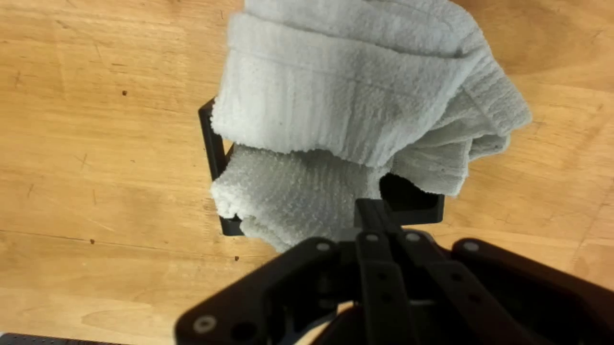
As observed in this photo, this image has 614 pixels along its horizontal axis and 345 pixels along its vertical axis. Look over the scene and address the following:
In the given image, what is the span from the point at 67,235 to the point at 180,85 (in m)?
0.214

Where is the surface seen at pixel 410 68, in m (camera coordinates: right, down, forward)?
(0.046, -0.048, 0.159)

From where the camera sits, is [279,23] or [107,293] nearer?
[279,23]

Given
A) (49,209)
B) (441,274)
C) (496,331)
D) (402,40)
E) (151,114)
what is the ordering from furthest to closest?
(49,209) → (151,114) → (402,40) → (441,274) → (496,331)

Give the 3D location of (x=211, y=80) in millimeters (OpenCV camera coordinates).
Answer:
(-86, -83, 311)

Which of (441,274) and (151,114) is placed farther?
(151,114)

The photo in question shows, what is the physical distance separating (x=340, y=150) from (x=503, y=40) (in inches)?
8.48

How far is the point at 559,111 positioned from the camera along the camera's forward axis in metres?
0.322

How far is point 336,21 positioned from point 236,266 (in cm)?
30.2

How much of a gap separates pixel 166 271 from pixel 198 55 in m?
0.239

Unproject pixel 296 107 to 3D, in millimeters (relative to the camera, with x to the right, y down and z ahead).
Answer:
(-6, -33, 172)

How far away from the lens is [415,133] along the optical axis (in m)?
0.171

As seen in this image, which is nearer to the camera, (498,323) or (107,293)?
(498,323)

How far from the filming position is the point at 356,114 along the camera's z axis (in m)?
0.170

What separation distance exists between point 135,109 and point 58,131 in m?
0.079

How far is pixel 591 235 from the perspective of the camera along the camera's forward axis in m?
0.375

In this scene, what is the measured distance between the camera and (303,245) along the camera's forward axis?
120 millimetres

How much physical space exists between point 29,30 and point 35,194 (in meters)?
0.160

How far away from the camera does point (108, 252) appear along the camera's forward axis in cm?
38.5

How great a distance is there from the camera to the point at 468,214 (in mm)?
365

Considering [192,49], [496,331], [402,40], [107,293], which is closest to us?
[496,331]

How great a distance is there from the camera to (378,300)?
8.7cm

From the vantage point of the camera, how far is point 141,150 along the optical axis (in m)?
0.338
